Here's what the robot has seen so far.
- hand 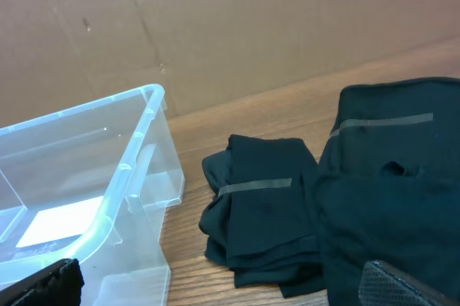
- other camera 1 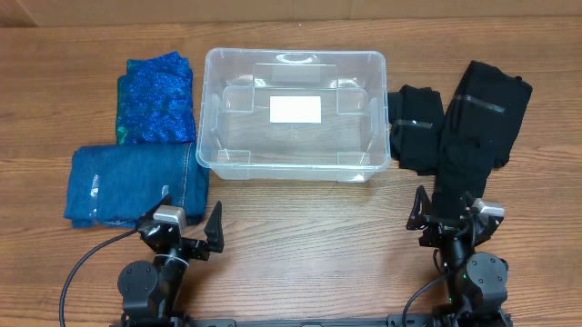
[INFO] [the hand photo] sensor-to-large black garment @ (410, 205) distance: 0.22 meters
